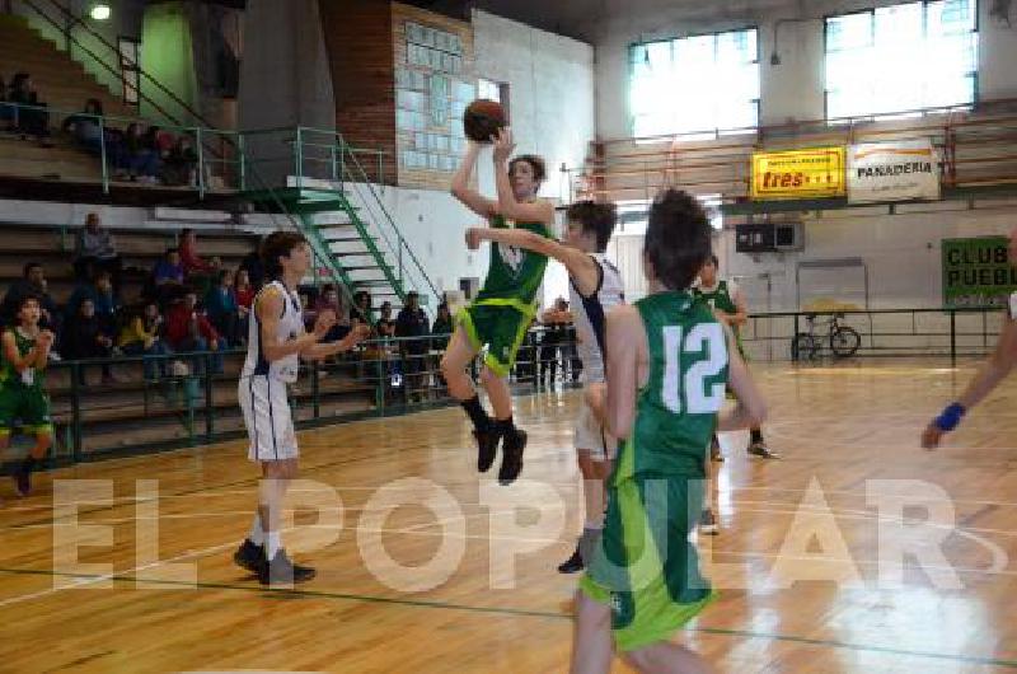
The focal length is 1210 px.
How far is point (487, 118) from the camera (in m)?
5.859
